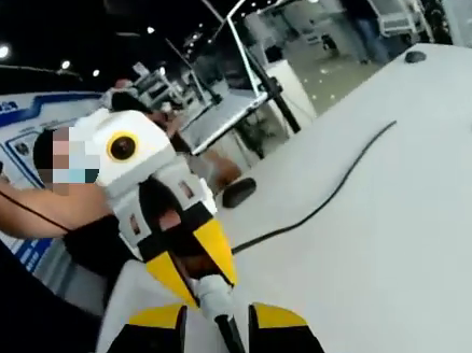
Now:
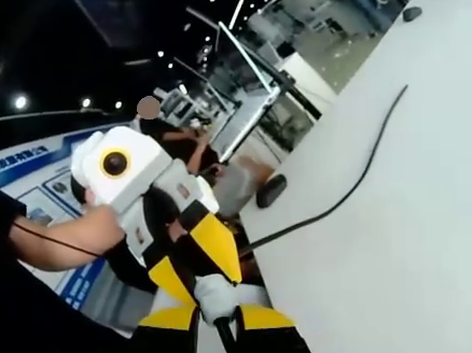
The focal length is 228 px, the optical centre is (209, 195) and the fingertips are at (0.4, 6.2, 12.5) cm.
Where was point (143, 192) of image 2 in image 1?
[141, 181]
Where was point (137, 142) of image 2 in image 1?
[148, 130]
